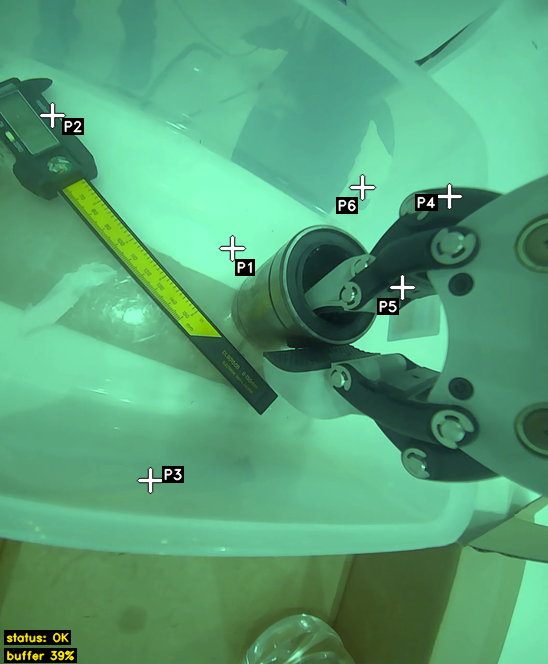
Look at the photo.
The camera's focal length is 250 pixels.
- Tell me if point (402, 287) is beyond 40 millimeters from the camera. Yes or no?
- yes
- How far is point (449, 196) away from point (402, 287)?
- Best guess: 29 millimeters.
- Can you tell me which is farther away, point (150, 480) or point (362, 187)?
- Point (362, 187), by depth.
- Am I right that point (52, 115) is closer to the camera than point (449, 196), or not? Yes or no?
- no
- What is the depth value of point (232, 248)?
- The camera is 160 millimeters from point (232, 248).
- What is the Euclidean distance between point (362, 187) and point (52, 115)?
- Around 207 millimeters.
